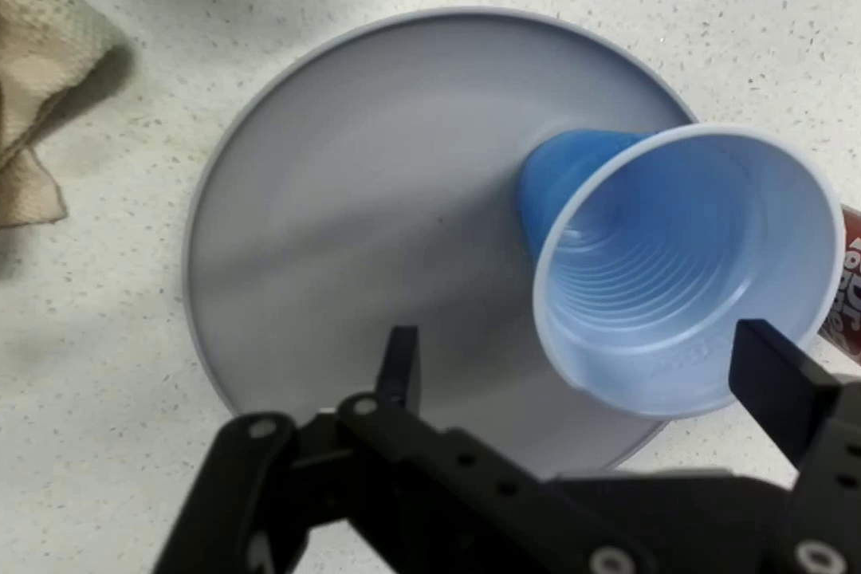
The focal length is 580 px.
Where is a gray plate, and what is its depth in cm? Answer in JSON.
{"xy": [349, 174], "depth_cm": 26.4}
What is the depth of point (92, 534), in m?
0.340
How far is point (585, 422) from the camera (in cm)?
33.1
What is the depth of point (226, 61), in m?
0.244
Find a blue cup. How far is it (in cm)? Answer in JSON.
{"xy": [660, 248], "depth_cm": 24.4}
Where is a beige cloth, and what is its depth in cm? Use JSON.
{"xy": [27, 80], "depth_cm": 21.7}
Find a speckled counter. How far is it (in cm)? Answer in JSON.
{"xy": [94, 359], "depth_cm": 29.4}
